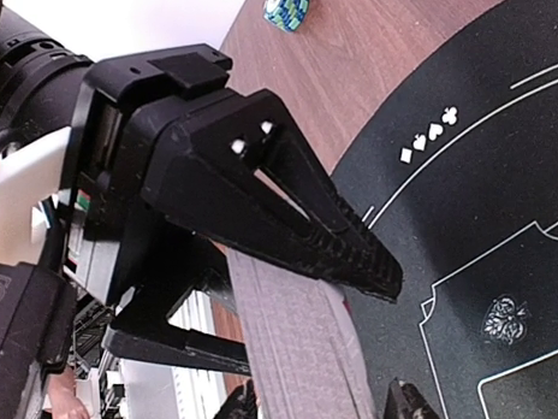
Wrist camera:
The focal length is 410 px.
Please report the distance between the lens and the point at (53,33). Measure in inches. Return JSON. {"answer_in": 20.4}
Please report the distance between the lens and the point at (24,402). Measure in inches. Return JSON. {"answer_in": 2.4}
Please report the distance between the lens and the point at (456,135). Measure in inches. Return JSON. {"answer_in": 7.0}
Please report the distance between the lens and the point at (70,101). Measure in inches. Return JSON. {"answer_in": 4.6}
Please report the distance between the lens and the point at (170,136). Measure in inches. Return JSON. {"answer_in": 3.5}
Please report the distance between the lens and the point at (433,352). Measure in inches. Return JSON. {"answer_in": 6.7}
